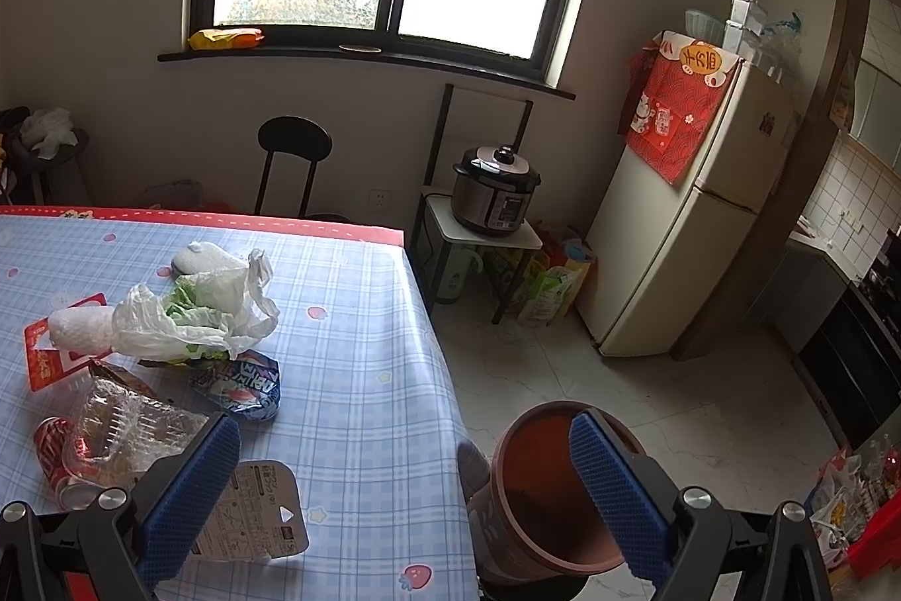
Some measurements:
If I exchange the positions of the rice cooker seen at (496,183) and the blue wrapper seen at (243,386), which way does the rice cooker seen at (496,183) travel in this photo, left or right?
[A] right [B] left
[B]
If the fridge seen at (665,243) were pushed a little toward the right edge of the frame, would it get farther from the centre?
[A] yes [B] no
[A]
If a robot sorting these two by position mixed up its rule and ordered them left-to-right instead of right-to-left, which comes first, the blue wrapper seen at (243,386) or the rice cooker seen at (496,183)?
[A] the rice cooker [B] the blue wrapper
[B]
